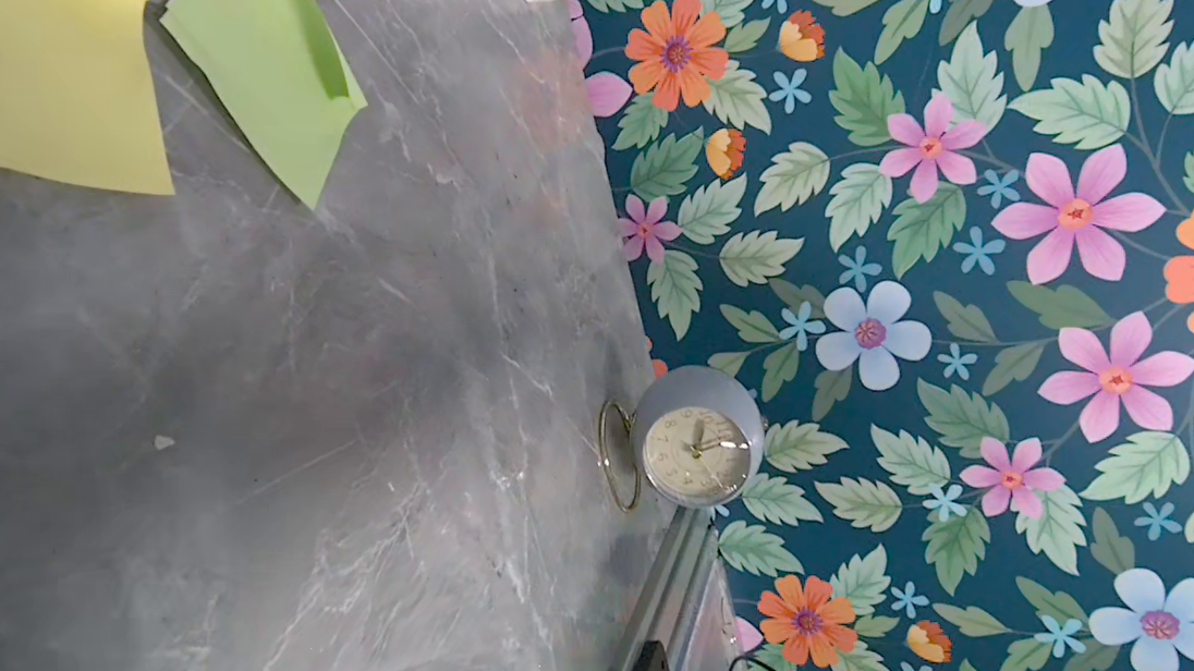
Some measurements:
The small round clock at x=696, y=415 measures 82 millimetres across.
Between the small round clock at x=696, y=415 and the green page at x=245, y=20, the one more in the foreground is the green page.
